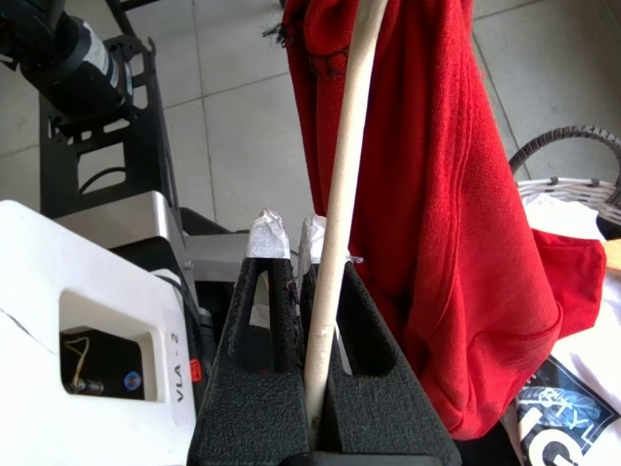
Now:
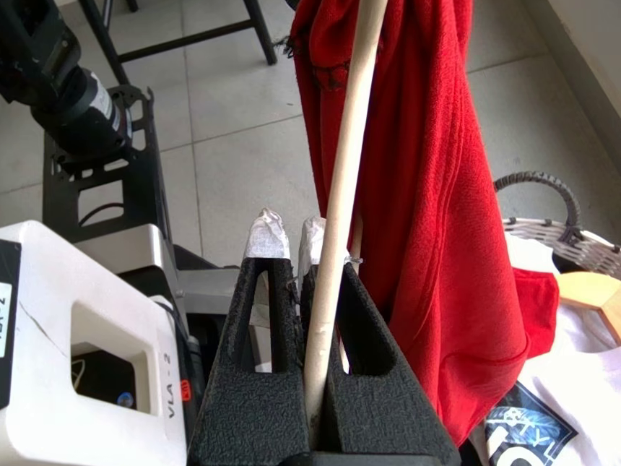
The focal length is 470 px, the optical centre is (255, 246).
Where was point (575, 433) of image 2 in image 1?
[617, 416]
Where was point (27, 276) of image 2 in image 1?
[2, 267]
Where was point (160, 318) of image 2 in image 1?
[166, 294]
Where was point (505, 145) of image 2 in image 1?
[542, 93]
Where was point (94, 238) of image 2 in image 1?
[94, 207]
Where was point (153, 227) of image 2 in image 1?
[157, 194]
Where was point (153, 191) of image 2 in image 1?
[157, 154]
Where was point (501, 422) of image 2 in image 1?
[535, 403]
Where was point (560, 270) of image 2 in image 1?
[606, 236]
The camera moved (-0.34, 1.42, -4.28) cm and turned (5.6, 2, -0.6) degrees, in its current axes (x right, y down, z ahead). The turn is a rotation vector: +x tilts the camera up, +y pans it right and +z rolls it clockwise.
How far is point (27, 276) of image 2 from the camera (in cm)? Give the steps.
Match in image 1: (2, 267)
Lens distortion: small
Corrected for the turn = (2, 267) rotated by (-5.6, -2, 0.6) degrees = (-22, 311)
Shift in x = -22 - 27 = -49 px
Pixels from centre = -22 - 255 = -277 px
Depth = (focal length · move right - pixels from centre · move ahead) / shift = (470 · (-0.34) - (-277) · (-4.28)) / (-49) = (-159.8 - 1185.56) / (-49) = -1345.36 / (-49) = 27.5 cm
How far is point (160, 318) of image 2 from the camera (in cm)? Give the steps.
Match in image 1: (166, 294)
Lens distortion: small
Corrected for the turn = (166, 294) rotated by (-5.6, -2, 0.6) degrees = (147, 341)
Shift in y = 341 - 318 = 23 px
Pixels from centre = 341 - 246 = 95 px
Depth = (focal length · move down - pixels from centre · move ahead) / shift = (470 · 1.42 - 95 · (-4.28)) / 23 = (667.4 - (-406.6)) / 23 = 1074 / 23 = 46.7 cm
